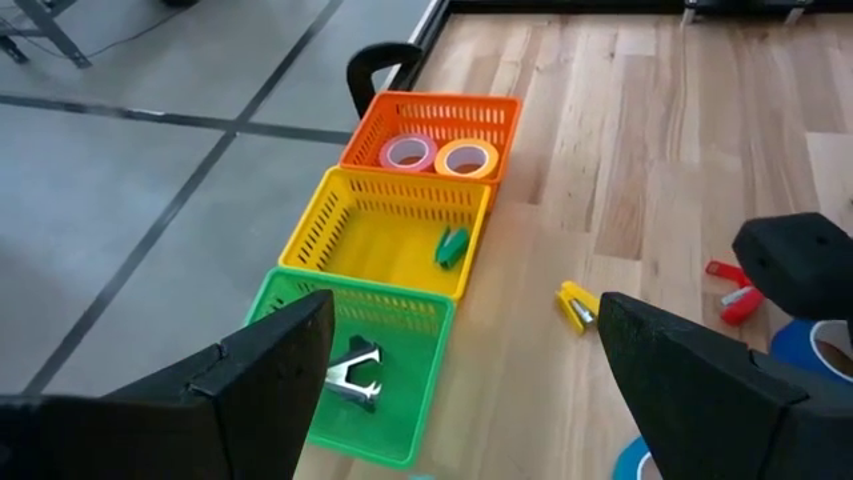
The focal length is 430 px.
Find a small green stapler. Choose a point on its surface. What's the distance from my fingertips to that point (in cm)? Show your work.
Where the fingertips would meet: at (469, 319), depth ≈ 11.0 cm
Small green stapler: at (453, 246), depth ≈ 37.7 cm
Ahead = object depth - fingertip depth = 37.7 - 11.0 = 26.7 cm
Right of the fingertips ≈ 1.1 cm
Down from the fingertips ≈ -1.7 cm
Total distance = √(ahead² + right² + down²) = √(26.7² + 1.1² + (-1.7)²) = 26.8 cm
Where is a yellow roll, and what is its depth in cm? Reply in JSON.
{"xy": [464, 159], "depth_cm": 43.5}
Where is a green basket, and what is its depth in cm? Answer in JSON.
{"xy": [405, 399], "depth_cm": 32.1}
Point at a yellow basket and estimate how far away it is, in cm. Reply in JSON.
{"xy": [349, 212], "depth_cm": 42.8}
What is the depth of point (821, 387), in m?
0.062
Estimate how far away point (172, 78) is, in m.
2.384
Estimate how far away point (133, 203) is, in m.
1.817
